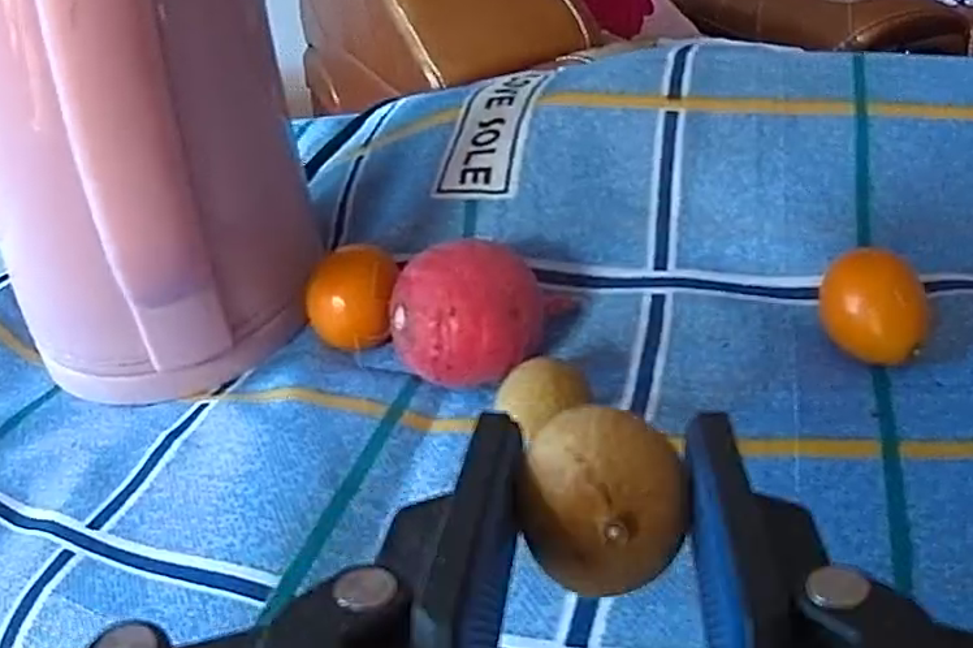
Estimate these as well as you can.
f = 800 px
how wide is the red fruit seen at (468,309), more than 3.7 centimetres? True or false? True.
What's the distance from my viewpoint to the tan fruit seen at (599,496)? The depth of the tan fruit seen at (599,496) is 10.2 centimetres.
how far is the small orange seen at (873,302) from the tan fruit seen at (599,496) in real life The estimated distance from the small orange seen at (873,302) to the tan fruit seen at (599,496) is 16.9 centimetres.
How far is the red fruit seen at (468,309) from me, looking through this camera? Along the camera's viewing axis, the red fruit seen at (468,309) is 24.3 centimetres out.
